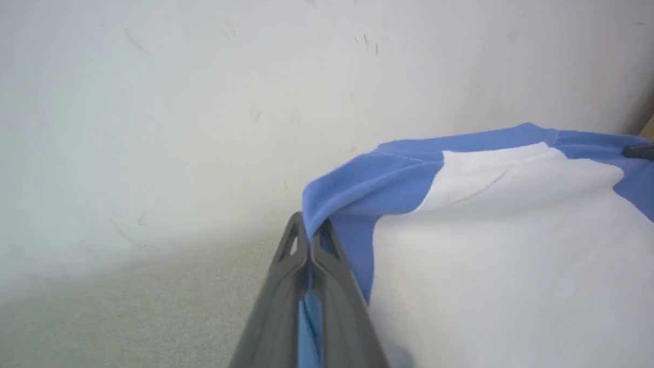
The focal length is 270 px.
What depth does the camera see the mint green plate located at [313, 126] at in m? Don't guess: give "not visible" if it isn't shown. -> not visible
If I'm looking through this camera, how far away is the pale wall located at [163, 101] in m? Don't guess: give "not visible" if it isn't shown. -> The distance between the camera and the pale wall located at [163, 101] comes out to 0.31 metres.
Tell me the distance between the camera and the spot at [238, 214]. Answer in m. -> The spot at [238, 214] lies at roughly 0.44 metres from the camera.
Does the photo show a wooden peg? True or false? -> False
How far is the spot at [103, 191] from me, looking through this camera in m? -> The z-distance from the camera to the spot at [103, 191] is 0.35 metres.
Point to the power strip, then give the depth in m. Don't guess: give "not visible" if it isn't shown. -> not visible
